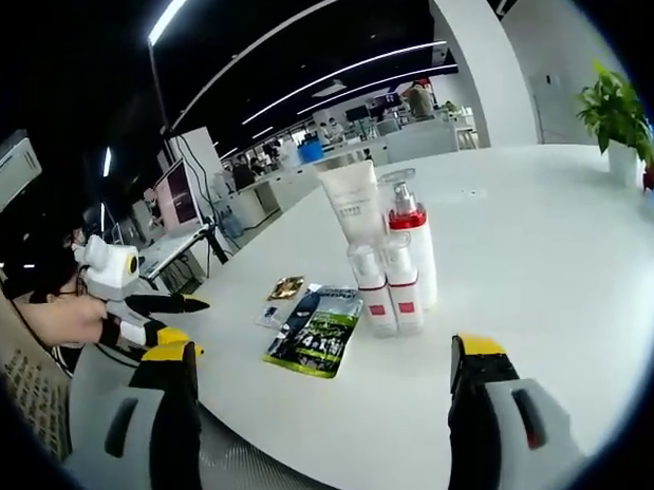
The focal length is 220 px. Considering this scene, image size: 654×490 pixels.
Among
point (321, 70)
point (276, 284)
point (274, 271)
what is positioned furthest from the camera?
point (321, 70)

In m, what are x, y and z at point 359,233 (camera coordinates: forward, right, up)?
(0.233, 0.035, 0.012)

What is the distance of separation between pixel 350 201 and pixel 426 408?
217mm

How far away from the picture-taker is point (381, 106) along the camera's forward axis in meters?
4.088

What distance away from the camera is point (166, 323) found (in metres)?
0.448

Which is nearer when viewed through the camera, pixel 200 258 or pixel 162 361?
pixel 162 361

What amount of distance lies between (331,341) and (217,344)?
0.216 meters

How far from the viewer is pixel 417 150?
3.523ft

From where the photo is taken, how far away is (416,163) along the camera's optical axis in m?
0.896

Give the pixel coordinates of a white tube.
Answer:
(349, 199)

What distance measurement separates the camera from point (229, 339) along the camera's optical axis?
1.084 ft

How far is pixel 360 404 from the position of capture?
0.175m

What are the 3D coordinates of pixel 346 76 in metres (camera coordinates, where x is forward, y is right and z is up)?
(4.185, 0.476, 4.023)

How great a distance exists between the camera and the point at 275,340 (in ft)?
0.965

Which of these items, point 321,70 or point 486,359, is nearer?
point 486,359

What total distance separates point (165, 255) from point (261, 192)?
11.040ft

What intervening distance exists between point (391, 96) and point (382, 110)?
0.388 meters

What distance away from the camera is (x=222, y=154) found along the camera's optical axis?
16.132 feet

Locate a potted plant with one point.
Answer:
(617, 112)

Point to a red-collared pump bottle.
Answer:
(414, 244)
